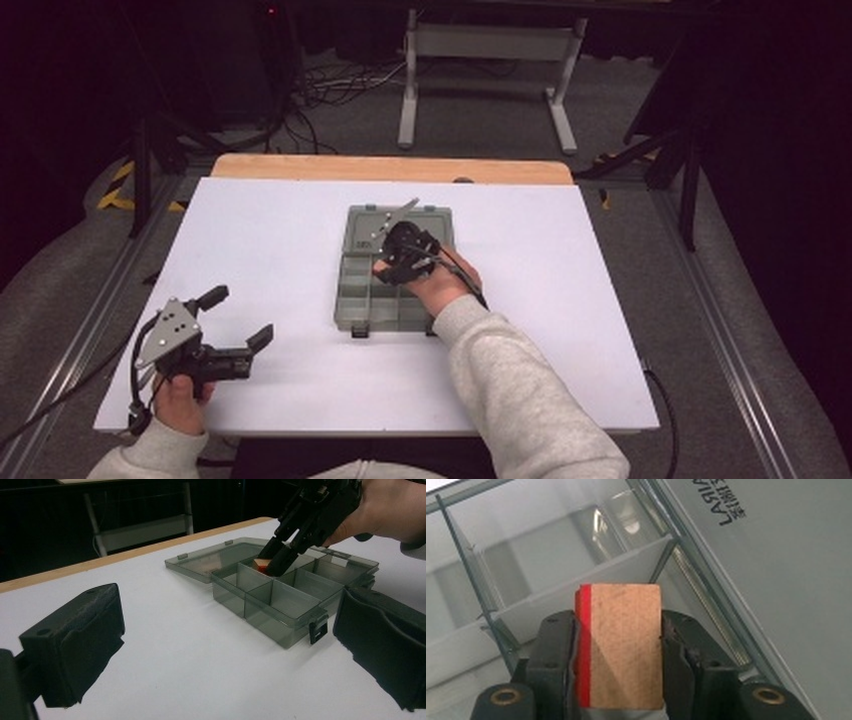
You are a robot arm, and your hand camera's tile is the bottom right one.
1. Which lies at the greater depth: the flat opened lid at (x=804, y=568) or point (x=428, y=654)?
The flat opened lid at (x=804, y=568).
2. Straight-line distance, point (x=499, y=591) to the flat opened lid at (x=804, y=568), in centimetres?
About 13.1 centimeters.
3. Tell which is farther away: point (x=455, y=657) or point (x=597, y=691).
Point (x=455, y=657).
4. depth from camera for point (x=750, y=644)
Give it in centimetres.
About 10.6 centimeters.
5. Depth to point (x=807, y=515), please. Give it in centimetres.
About 17.3 centimeters.
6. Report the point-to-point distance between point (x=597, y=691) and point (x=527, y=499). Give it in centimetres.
About 8.7 centimeters.
